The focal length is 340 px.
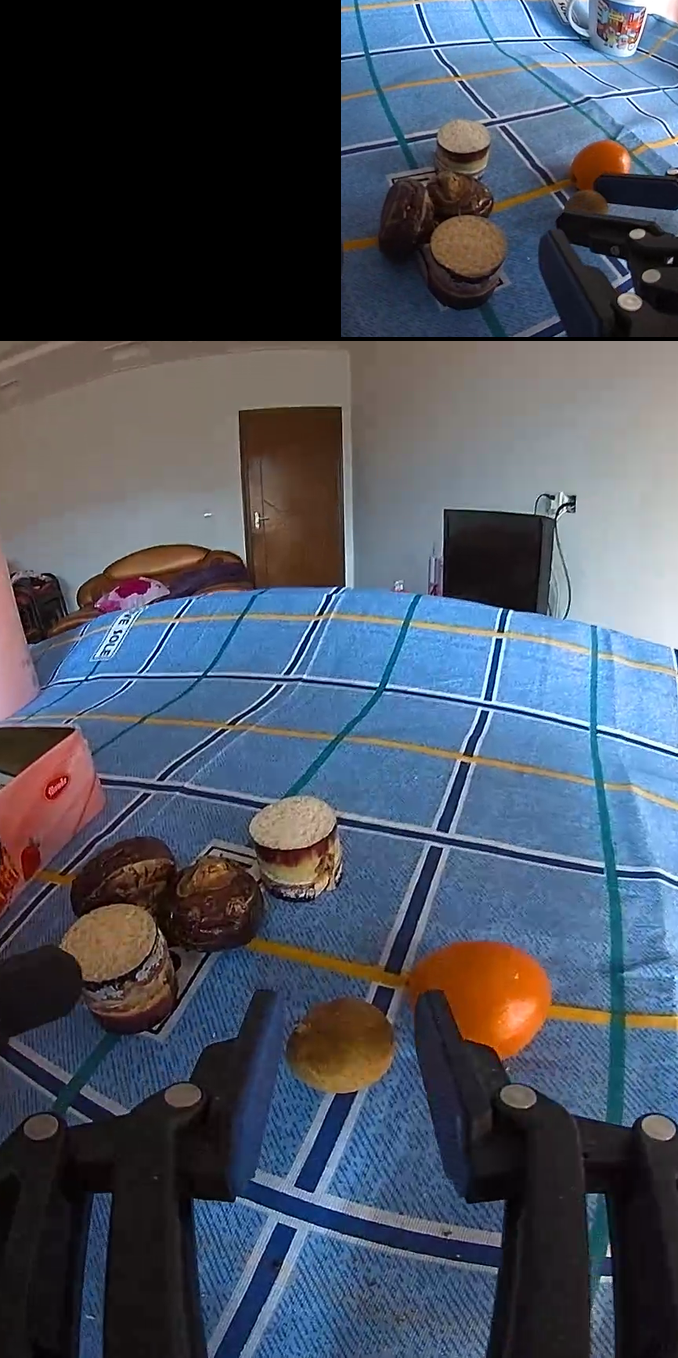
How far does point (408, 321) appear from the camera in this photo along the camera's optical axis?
0.133m

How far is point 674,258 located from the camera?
4.56 inches

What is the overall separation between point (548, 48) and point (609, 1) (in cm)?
10.9

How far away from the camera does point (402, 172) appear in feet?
0.670

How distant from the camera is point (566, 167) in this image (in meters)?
0.234

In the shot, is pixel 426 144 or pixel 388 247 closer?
pixel 388 247

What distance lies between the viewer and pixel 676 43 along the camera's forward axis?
1.436 feet

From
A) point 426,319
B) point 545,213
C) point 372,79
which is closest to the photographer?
point 426,319

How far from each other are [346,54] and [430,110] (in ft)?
0.456

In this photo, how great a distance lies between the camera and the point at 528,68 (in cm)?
35.2

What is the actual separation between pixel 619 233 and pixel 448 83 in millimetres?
220

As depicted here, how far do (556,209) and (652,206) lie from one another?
0.058m

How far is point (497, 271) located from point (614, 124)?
19.3cm

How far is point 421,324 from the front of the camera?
133 millimetres

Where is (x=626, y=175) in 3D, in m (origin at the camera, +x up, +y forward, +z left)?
(-0.005, 0.183, -0.067)

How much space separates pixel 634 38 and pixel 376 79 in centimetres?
35.4

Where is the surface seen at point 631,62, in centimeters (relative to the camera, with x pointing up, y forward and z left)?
(14.5, 43.9, -17.9)

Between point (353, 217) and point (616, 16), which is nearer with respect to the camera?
point (353, 217)

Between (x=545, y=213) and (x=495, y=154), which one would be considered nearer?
(x=545, y=213)

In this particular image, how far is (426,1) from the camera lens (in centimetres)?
38.3

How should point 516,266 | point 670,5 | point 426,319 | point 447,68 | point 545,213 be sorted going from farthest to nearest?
point 670,5 → point 447,68 → point 545,213 → point 516,266 → point 426,319

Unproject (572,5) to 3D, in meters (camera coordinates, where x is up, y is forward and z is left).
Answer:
(0.246, 0.470, -0.107)

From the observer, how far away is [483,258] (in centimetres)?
13.5
